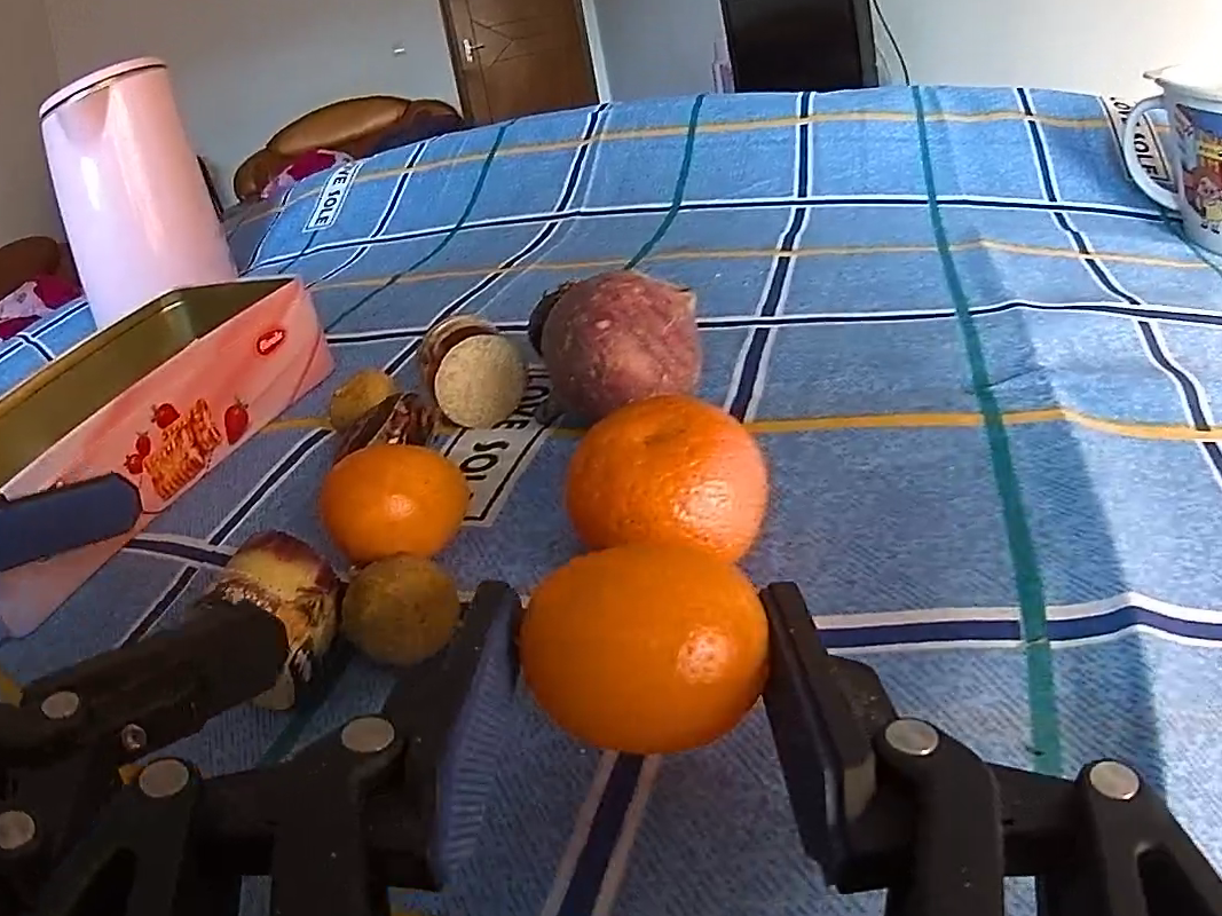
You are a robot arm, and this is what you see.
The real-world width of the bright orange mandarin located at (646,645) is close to 0.037 metres.
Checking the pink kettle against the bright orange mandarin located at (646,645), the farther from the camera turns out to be the pink kettle.
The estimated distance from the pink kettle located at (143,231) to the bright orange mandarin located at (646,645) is 0.533 metres.
